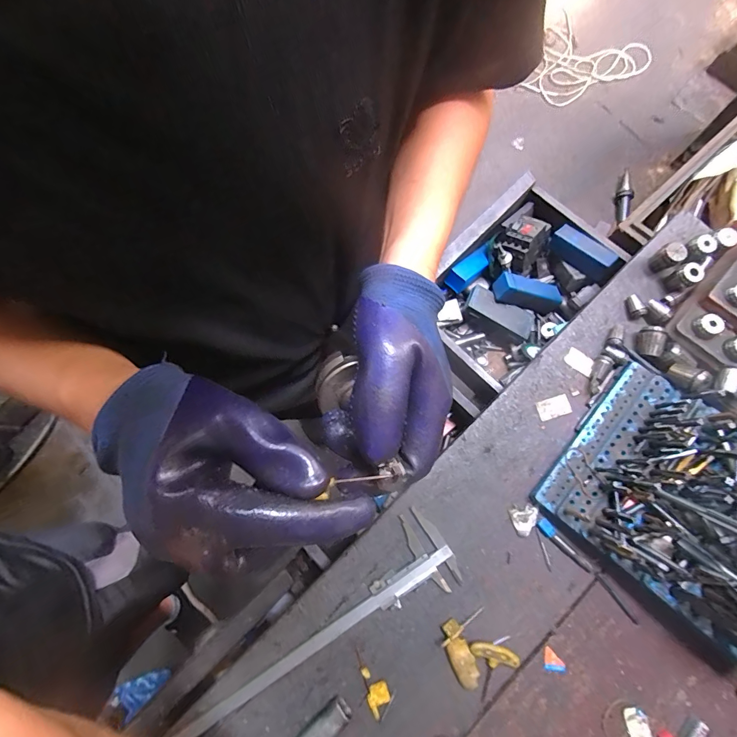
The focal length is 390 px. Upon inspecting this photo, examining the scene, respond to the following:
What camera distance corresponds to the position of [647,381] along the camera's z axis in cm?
49.1

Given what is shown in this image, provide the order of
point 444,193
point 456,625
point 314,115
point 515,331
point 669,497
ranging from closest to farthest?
point 314,115 < point 444,193 < point 669,497 < point 456,625 < point 515,331

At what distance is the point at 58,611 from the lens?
1.644 ft

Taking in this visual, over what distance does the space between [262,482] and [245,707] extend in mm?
443

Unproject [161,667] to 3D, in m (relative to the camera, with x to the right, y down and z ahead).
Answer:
(-0.589, 0.855, 1.140)

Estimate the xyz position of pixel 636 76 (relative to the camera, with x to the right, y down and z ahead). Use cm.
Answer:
(105.4, -114.4, 145.4)

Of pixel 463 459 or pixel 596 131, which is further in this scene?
pixel 596 131

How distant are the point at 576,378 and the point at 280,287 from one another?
427 mm

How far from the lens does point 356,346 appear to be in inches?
9.01

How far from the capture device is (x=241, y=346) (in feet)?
1.025

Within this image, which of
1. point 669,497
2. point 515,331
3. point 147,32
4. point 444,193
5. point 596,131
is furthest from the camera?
point 596,131

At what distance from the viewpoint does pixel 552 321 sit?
0.681m

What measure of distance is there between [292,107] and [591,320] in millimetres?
498

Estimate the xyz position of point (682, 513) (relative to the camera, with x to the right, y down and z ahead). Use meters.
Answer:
(0.346, 0.159, 0.410)

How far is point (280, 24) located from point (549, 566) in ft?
1.861

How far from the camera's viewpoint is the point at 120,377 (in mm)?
245

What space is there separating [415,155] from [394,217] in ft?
0.190

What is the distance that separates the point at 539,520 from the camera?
0.486m

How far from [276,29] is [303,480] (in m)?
0.201

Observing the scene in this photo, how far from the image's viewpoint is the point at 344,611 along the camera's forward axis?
1.571ft

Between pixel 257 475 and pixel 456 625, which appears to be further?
pixel 456 625

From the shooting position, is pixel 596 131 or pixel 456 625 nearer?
pixel 456 625

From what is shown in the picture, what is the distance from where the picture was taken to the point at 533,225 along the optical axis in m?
0.625
